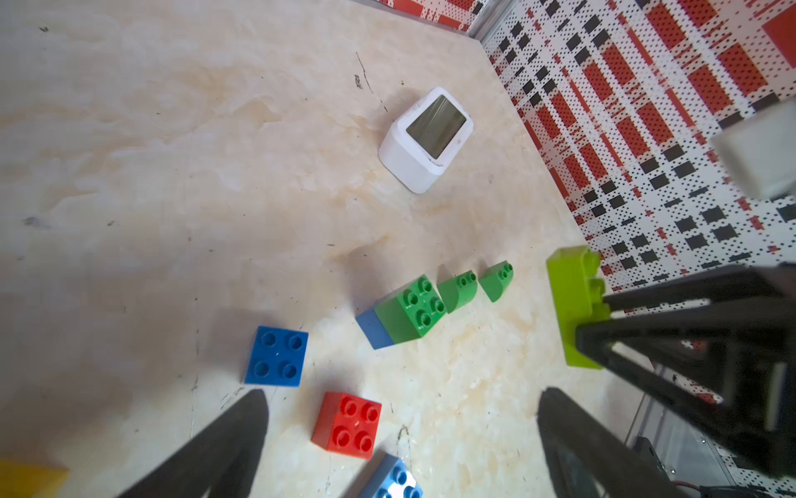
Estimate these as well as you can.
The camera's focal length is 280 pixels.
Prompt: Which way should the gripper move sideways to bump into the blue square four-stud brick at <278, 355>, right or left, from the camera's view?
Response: left

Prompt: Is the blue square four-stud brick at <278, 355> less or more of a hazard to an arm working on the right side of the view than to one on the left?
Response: less

